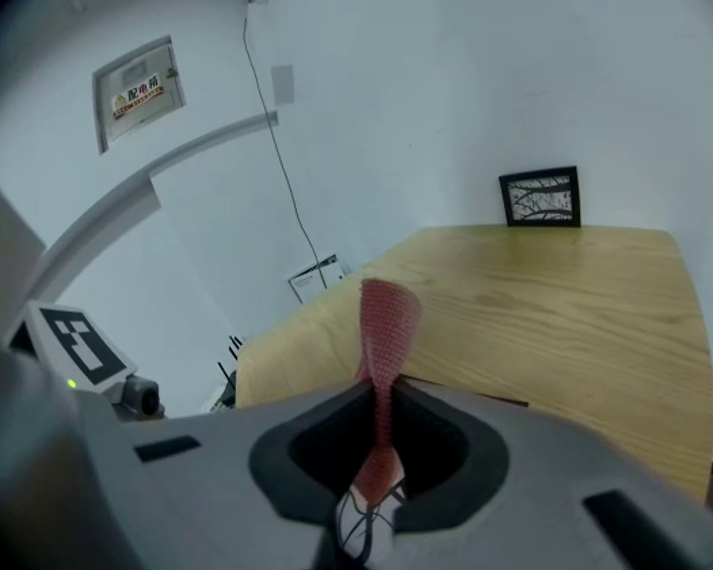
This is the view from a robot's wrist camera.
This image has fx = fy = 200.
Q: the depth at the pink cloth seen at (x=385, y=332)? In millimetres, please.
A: 109 millimeters
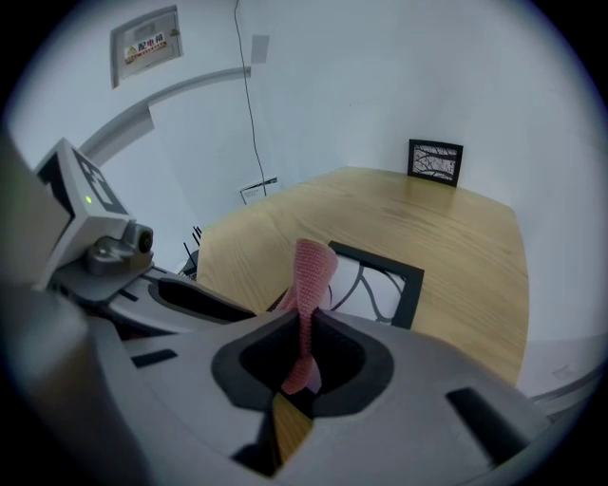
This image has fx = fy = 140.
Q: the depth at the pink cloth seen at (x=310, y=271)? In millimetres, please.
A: 111 millimeters
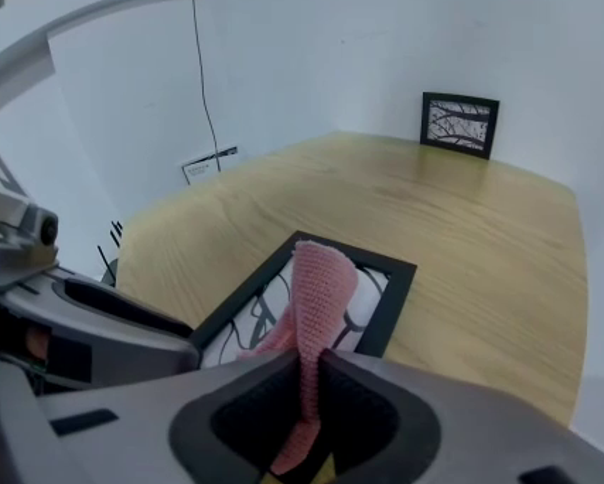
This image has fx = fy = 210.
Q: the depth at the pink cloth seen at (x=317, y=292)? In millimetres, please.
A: 112 millimeters
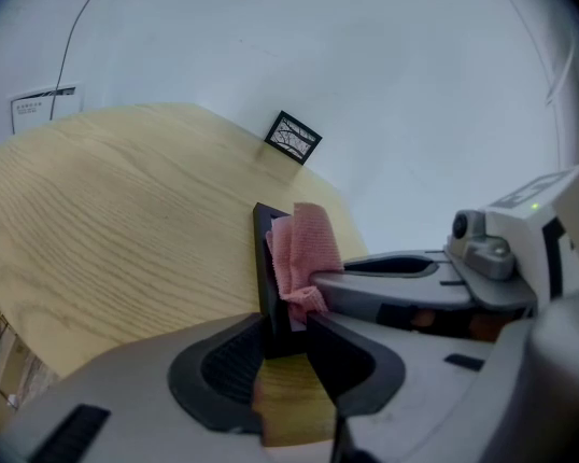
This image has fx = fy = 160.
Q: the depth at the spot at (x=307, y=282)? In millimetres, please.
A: 121 millimeters
